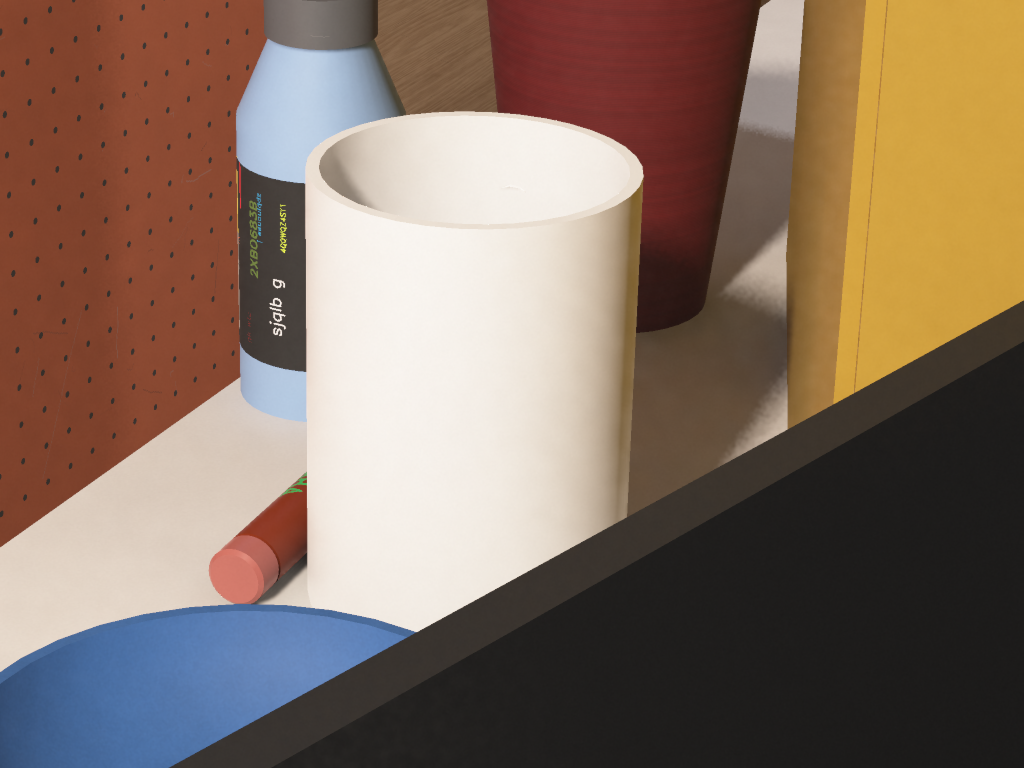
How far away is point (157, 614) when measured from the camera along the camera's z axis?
0.602m

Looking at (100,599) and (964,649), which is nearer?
(964,649)

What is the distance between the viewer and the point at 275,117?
2.388ft

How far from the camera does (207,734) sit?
1.961 feet

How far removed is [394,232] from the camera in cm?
60.2

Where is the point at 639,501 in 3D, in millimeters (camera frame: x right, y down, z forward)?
(33, 30, 721)

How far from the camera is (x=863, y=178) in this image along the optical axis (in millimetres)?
492

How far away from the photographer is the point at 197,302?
1.265 metres

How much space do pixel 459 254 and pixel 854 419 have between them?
0.238 metres

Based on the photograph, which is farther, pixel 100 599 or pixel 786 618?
pixel 100 599

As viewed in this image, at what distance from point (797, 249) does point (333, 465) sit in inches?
7.33

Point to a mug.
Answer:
[464,355]

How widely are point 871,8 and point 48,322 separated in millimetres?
723

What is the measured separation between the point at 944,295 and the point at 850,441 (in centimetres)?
13.6

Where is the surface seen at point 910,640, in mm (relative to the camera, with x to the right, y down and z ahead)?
(56, 36, 396)

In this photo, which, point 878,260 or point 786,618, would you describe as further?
point 878,260

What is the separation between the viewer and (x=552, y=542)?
635mm

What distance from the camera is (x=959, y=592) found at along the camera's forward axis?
40.3 centimetres
